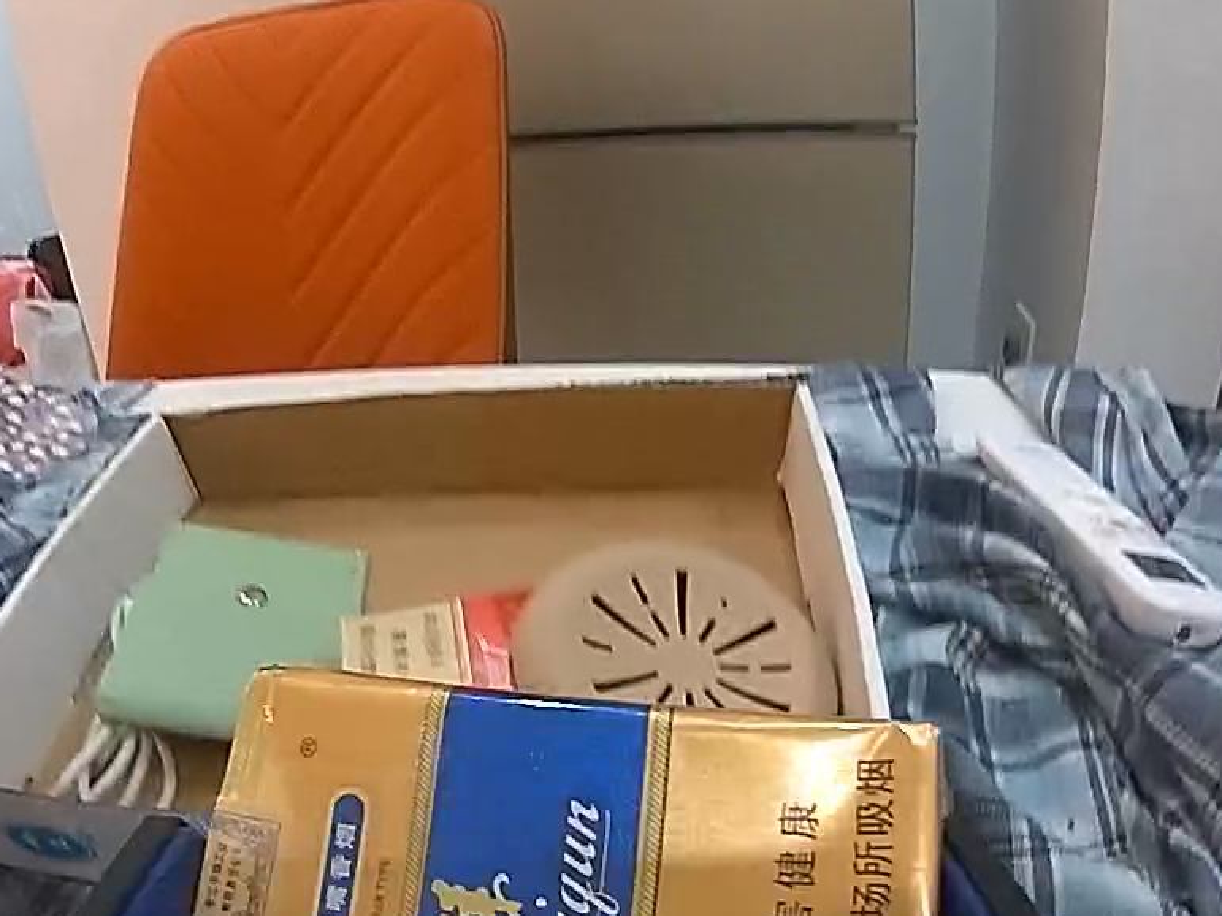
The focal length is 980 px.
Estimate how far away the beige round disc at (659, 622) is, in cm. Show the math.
Real size ≈ 7.4 cm
Opposite edges: (524, 611), (818, 637)
Apparent size = √((818 - 524)² + (637 - 611)²) = 295 px
Distance = focal length · real size / apparent size = 980 · 7.4 / 295 = 24.6 cm
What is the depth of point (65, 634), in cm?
28.3
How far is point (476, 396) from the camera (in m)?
0.336
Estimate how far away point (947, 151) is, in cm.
138.3
